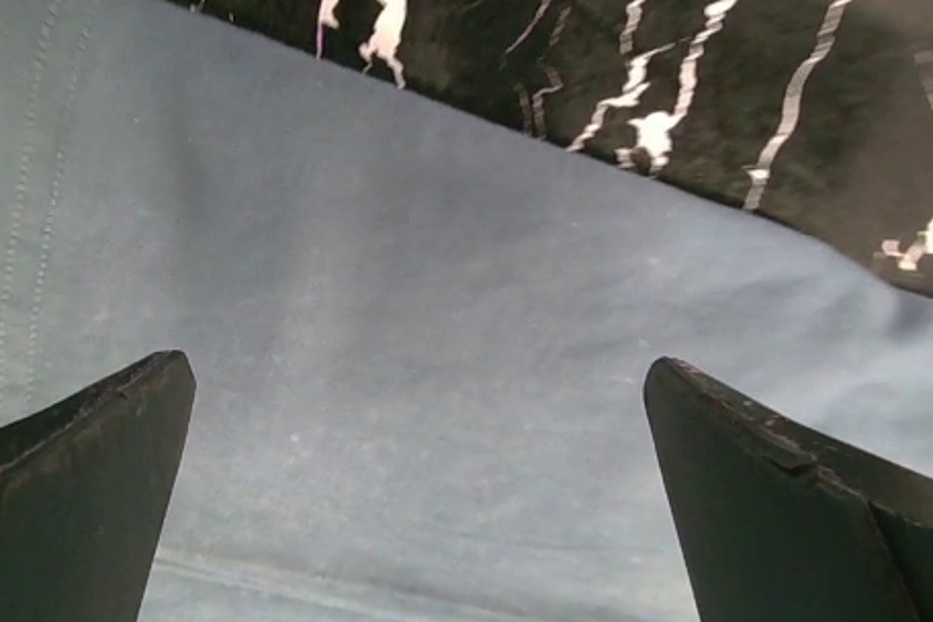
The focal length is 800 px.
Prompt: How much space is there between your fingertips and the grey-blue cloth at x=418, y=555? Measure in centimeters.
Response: ~7.8 cm

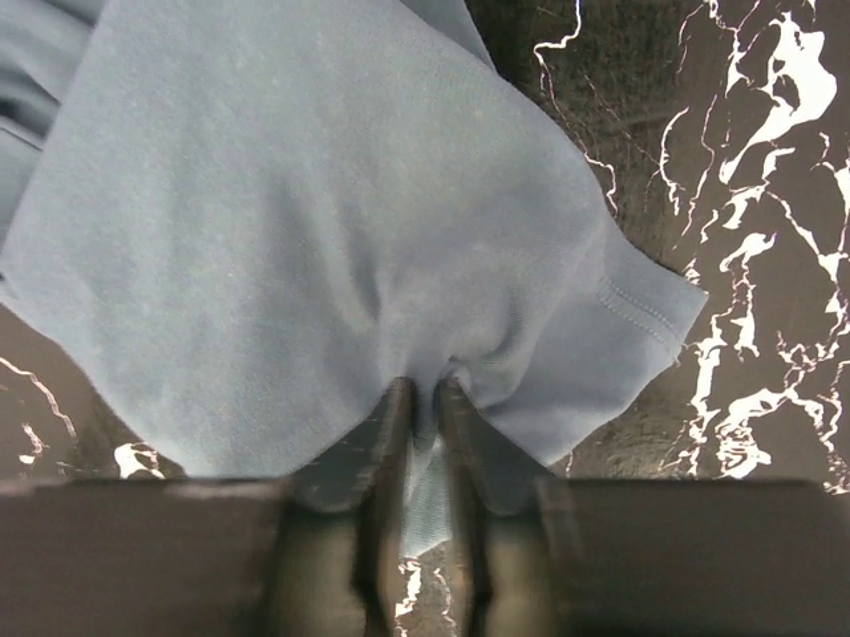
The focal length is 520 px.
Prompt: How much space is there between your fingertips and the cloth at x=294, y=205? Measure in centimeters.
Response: ~7.8 cm

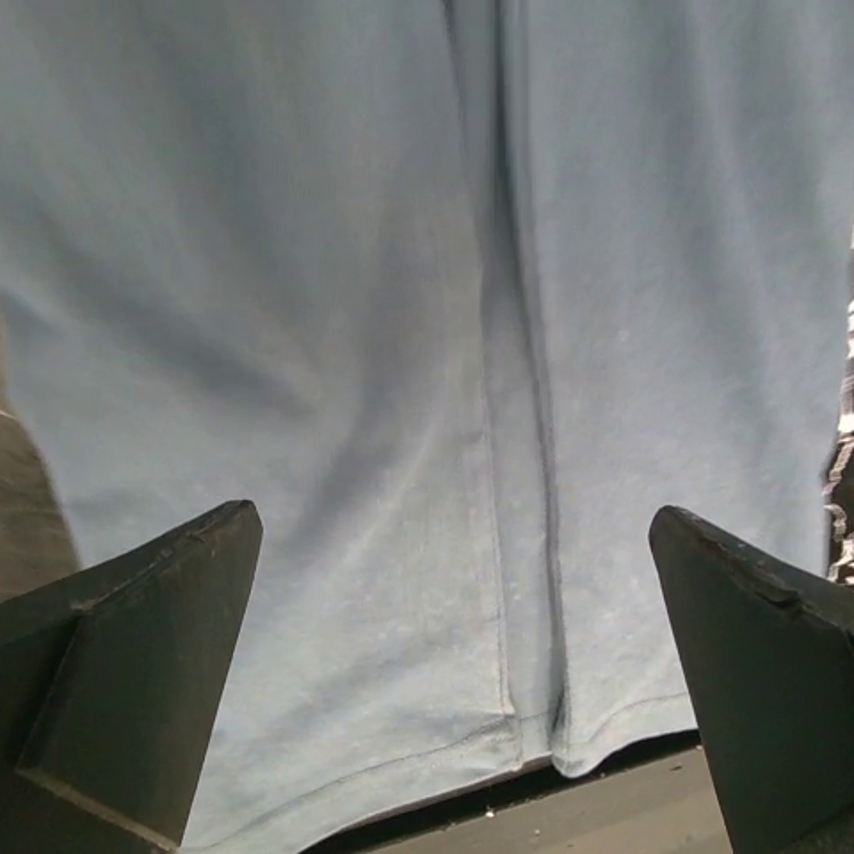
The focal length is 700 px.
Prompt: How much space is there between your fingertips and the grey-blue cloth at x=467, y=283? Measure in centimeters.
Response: ~7.1 cm

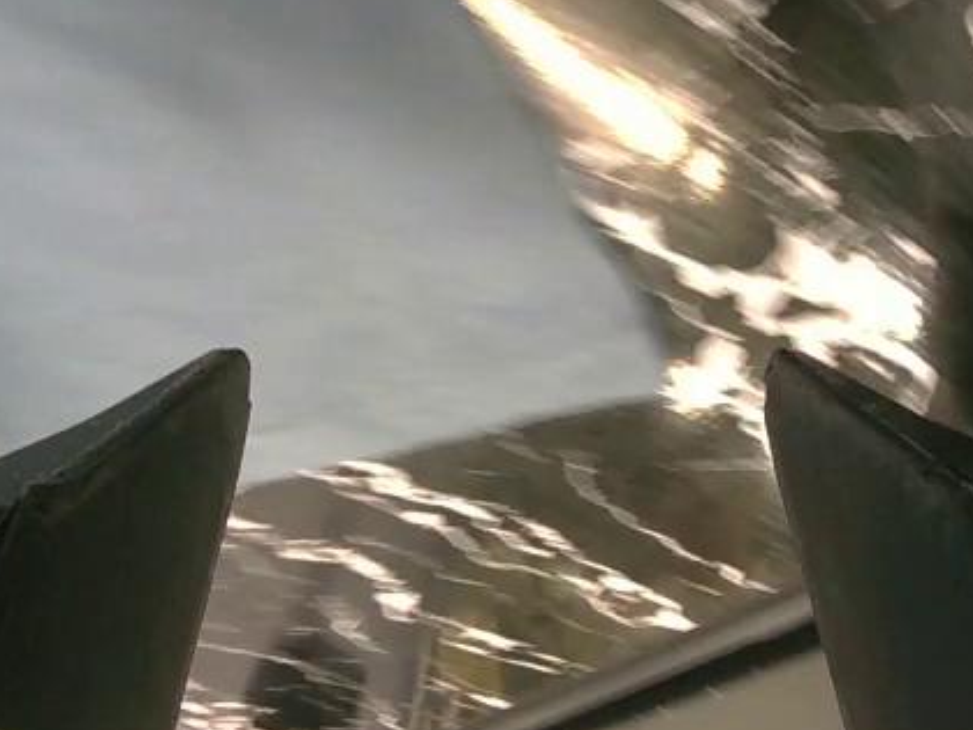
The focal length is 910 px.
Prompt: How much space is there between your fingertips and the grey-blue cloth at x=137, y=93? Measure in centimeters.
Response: ~9.7 cm

